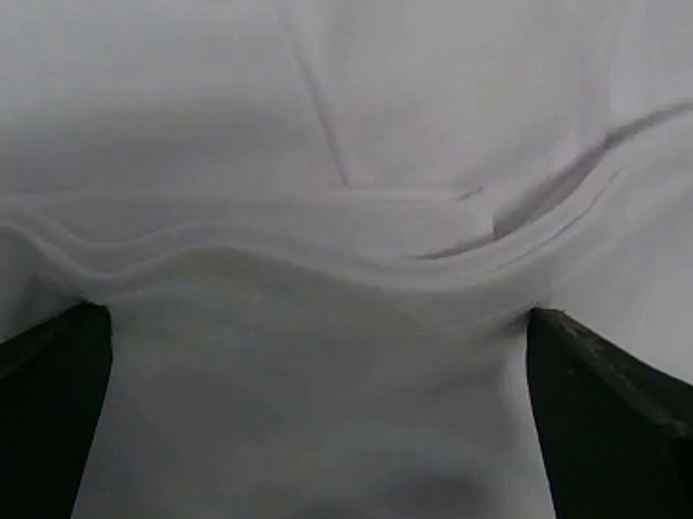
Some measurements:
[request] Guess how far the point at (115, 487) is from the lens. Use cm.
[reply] about 15.9 centimetres
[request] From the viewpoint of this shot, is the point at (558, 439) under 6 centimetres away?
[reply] no
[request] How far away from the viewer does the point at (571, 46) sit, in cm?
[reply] about 18.2 centimetres
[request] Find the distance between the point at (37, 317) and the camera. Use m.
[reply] about 0.147 metres
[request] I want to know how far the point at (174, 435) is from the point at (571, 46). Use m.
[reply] about 0.131 metres
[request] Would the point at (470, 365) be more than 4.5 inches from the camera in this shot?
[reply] yes
